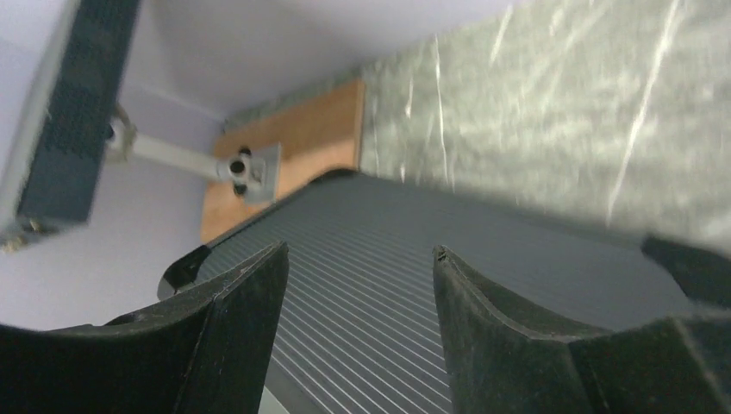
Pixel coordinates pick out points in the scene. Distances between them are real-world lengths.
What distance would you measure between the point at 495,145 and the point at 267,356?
0.318m

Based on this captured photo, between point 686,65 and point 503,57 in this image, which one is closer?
point 686,65

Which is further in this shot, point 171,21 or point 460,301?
point 171,21

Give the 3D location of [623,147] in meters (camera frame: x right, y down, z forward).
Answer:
(0.202, -0.046, 0.298)

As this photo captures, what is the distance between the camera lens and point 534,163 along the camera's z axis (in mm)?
346

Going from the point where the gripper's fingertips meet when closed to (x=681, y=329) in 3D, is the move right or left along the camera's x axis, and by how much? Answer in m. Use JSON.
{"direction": "right", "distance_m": 0.033}

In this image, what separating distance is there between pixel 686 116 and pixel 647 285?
0.136 meters

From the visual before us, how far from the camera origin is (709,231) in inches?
10.05

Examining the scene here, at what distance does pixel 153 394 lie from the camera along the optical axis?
6.1 centimetres

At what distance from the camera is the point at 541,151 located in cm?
34.3

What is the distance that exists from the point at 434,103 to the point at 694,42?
0.232 m

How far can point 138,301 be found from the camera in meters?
0.726

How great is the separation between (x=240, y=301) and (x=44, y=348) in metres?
0.056

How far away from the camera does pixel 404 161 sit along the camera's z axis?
451 mm

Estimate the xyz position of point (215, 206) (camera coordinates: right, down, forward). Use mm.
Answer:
(-314, 3, 744)

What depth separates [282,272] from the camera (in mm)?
139

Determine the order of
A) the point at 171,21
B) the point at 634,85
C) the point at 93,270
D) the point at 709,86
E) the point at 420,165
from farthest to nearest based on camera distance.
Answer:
the point at 93,270 > the point at 171,21 > the point at 420,165 > the point at 634,85 > the point at 709,86

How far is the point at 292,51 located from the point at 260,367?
1.662 ft

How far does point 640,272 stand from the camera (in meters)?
0.243

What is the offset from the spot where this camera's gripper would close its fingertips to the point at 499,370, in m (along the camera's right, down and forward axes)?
(0.029, 0.011, -0.082)

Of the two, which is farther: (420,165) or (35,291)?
(35,291)

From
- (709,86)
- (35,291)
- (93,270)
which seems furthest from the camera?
(93,270)

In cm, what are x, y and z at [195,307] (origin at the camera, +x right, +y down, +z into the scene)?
(-3.9, 2.3, 8.3)

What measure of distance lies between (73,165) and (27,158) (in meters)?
0.034

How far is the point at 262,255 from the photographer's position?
128 millimetres

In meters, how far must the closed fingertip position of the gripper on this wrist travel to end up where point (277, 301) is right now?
0.036

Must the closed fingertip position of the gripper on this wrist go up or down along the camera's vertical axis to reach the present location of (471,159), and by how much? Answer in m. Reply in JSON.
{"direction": "up", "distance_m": 0.066}
